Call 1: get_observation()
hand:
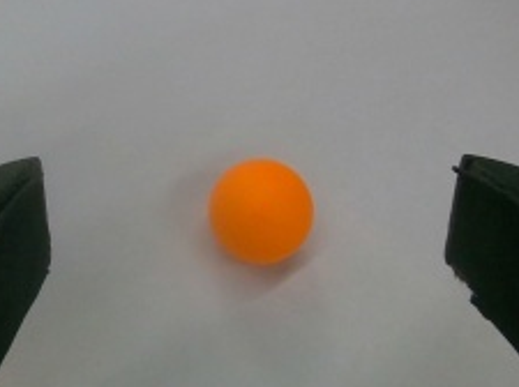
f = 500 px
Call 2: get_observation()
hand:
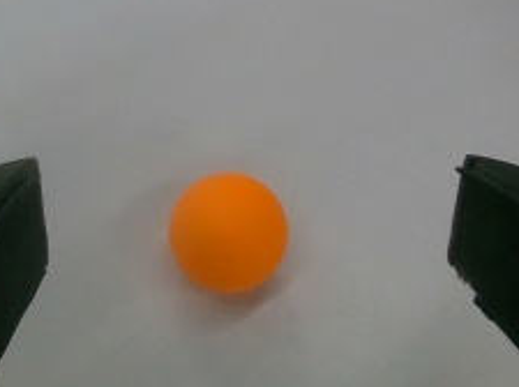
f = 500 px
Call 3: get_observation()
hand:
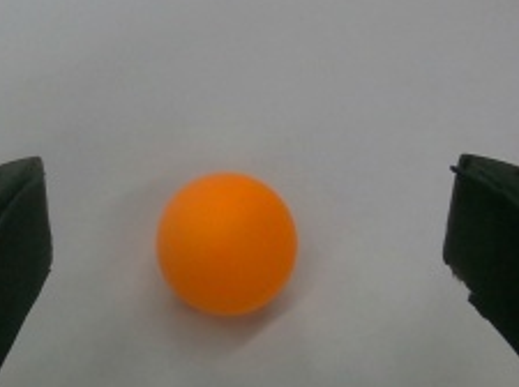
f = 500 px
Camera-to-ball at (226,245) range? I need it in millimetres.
Around 130 mm
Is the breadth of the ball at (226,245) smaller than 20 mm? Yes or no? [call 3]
No
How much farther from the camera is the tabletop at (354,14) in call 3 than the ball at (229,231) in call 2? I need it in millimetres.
74 mm
